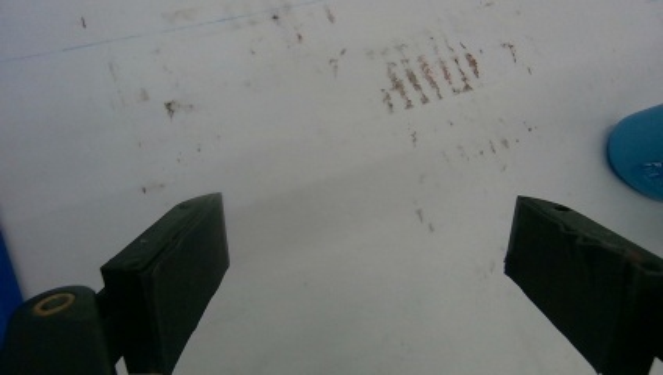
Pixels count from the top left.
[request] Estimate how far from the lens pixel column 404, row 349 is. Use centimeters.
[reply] Approx. 18.1 centimetres.
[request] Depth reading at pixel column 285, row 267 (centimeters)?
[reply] Approx. 17.2 centimetres.
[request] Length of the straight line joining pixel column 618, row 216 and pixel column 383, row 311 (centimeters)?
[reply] Approx. 17.9 centimetres.
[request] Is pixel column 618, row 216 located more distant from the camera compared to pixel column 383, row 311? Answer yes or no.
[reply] Yes.
